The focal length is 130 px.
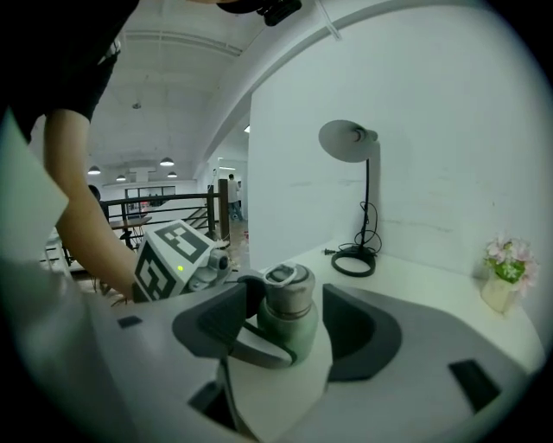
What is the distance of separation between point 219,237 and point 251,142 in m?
2.006

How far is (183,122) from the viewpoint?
110.72 inches

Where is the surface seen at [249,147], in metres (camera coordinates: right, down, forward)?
(-0.322, -0.742, 1.222)

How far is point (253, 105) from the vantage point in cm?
112.2

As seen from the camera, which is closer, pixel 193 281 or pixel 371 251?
pixel 193 281

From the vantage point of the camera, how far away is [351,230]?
1.808 ft

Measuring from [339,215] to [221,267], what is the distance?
1.883ft

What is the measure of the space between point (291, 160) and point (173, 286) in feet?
2.794

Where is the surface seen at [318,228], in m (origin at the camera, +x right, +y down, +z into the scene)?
(0.207, 0.052, 0.691)

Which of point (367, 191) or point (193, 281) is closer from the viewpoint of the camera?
point (193, 281)

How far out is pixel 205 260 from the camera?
0.133m

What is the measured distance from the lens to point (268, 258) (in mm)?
1110

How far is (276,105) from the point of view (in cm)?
85.4

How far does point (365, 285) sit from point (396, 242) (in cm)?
26.9

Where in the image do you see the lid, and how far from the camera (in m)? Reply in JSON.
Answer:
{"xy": [286, 291], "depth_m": 0.104}

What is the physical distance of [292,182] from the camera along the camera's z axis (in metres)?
0.809

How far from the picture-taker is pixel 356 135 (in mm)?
293

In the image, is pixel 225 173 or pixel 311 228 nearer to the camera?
pixel 311 228
